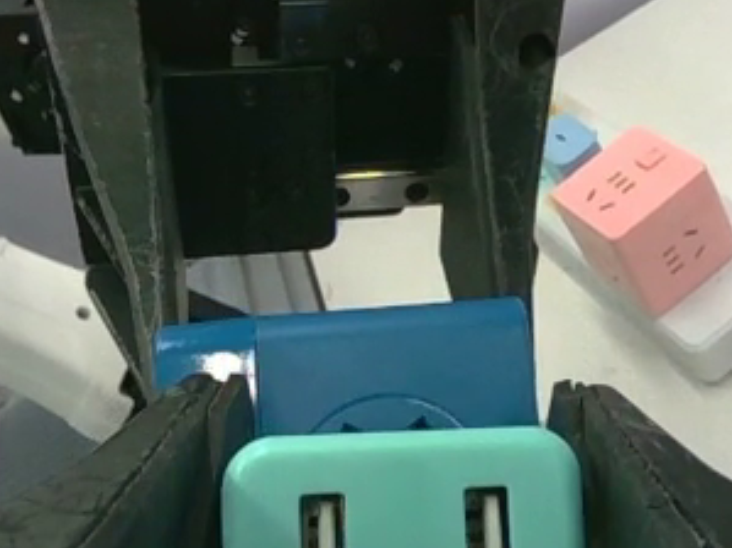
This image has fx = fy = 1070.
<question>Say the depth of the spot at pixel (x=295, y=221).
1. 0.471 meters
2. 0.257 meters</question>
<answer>2</answer>
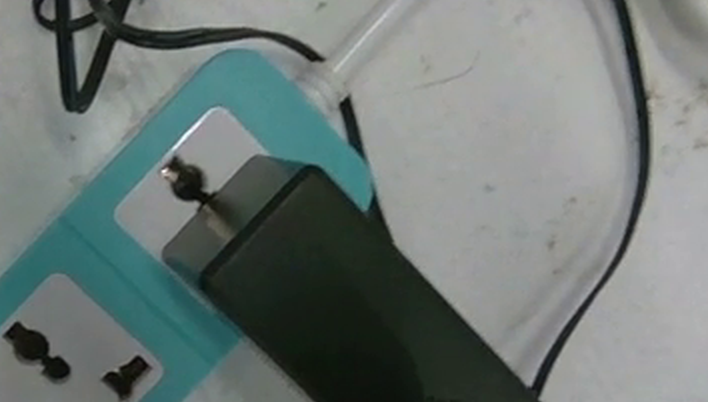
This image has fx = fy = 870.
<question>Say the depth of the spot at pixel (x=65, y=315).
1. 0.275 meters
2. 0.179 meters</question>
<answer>2</answer>
